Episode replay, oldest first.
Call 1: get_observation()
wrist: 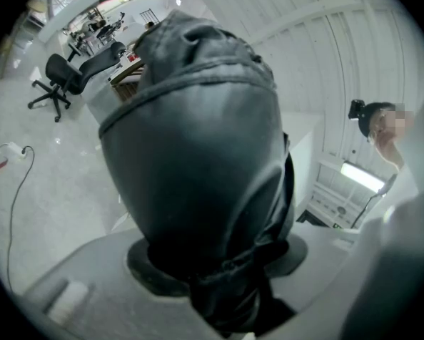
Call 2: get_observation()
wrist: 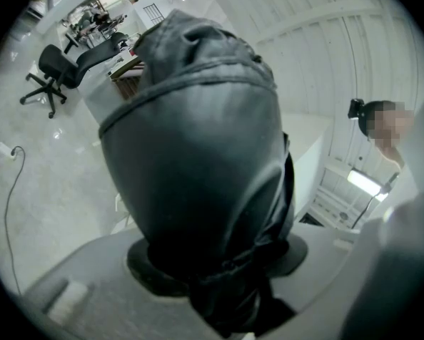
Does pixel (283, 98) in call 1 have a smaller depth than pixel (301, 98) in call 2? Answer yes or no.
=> No.
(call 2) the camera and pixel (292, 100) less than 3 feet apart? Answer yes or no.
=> No.
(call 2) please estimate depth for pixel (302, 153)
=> Approx. 2.8 feet.
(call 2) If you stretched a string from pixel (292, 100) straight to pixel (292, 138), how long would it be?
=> Approx. 2.9 feet.
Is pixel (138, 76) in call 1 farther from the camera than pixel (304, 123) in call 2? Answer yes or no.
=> Yes.
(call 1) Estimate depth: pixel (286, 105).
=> Approx. 4.8 feet.
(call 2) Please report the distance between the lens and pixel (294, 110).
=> Approx. 4.6 feet.
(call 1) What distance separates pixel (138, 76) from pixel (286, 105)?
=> Approx. 14.0 feet.
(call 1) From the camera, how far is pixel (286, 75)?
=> Approx. 3.7 feet.
